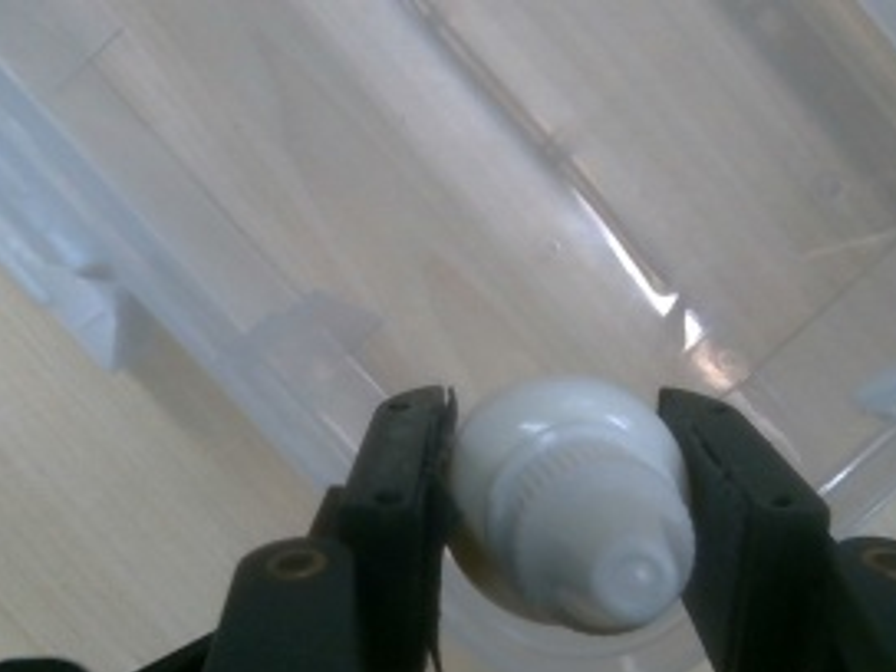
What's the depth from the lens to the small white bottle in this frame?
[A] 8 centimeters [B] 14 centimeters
A
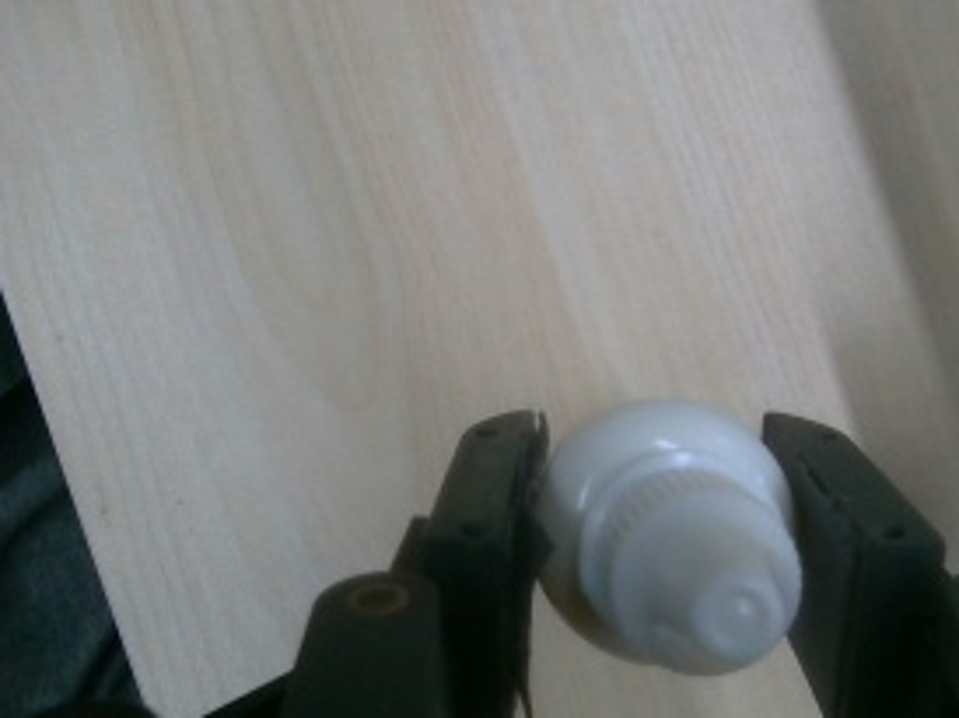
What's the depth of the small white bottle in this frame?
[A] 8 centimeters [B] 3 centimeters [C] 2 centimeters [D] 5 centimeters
A
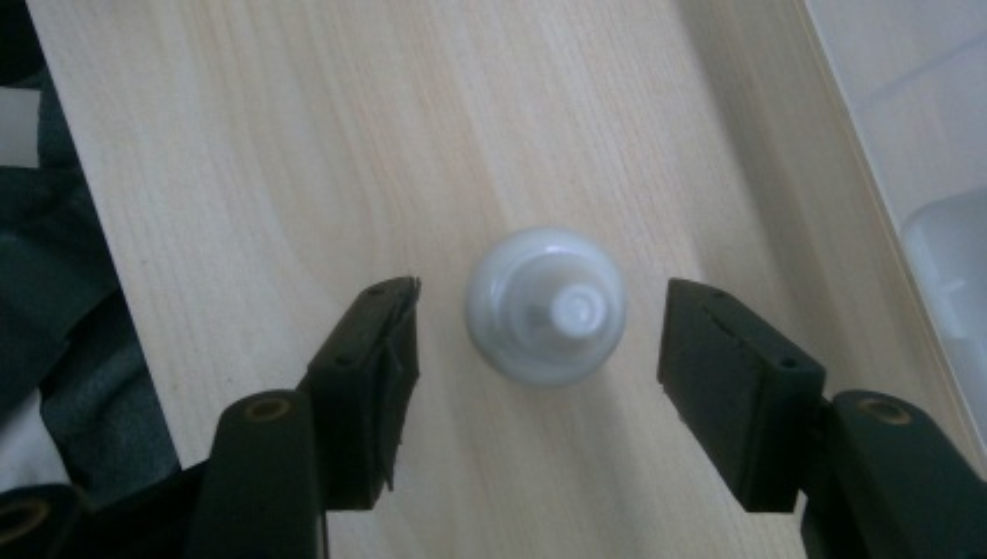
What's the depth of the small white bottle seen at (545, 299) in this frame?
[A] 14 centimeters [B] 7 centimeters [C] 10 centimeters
A
